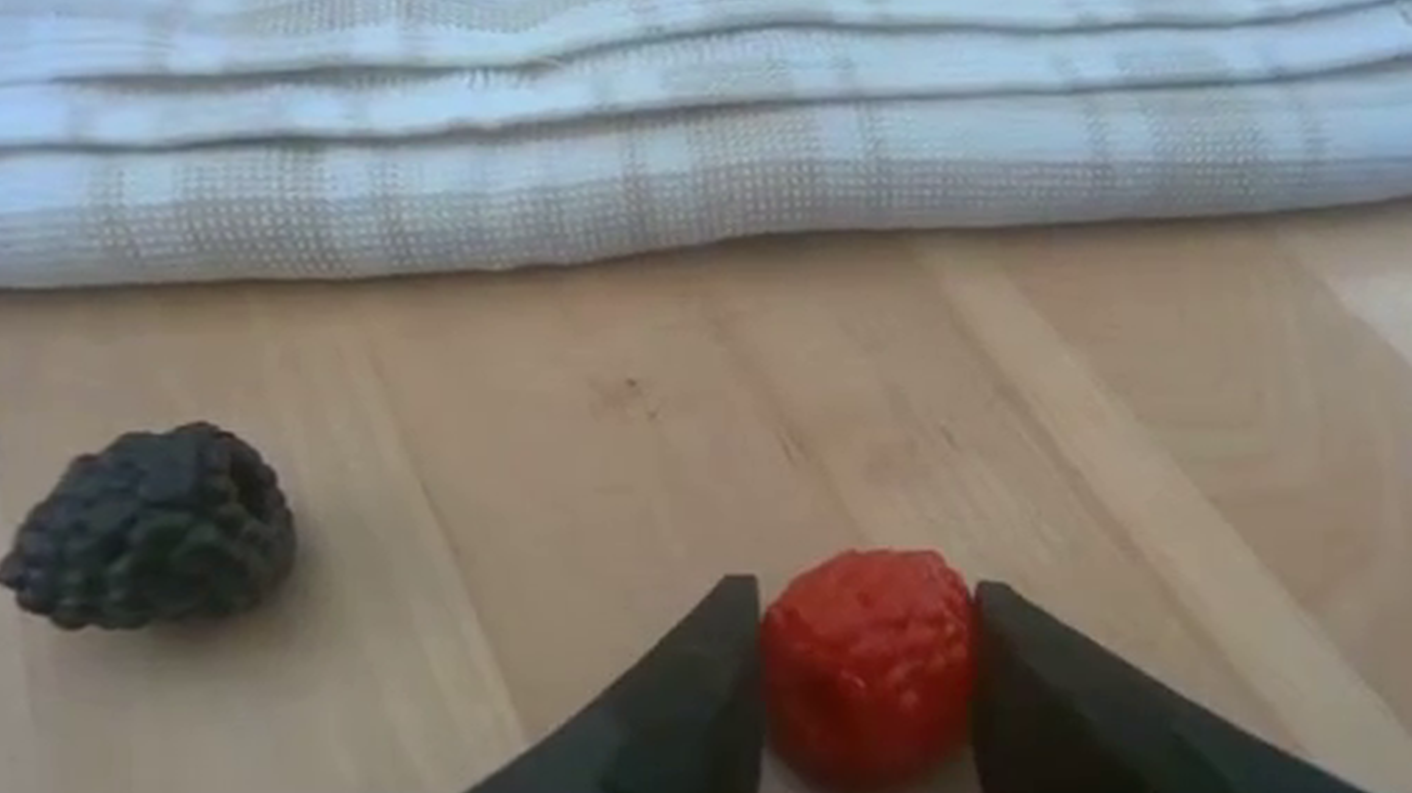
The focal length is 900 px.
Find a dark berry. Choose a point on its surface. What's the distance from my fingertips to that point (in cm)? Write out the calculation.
Where the fingertips would meet: pixel (869, 637), depth ≈ 10.9 cm
Dark berry: pixel (151, 527), depth ≈ 8.6 cm
Ahead = object depth − fingertip depth = 8.6 − 10.9 = -2.3 cm
Right of the fingertips ≈ -7.1 cm
Down from the fingertips ≈ -1.4 cm
Distance = √(ahead² + right² + down²) = √((-2.3)² + (-7.1)² + (-1.4)²) = 7.6 cm
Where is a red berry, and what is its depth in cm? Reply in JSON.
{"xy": [870, 666], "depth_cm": 9.0}
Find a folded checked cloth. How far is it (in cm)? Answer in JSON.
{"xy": [736, 129], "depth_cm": 12.8}
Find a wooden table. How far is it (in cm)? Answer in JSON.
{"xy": [1346, 491], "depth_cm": 11.6}
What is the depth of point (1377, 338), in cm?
12.9
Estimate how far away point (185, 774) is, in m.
0.084
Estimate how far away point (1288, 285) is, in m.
0.133
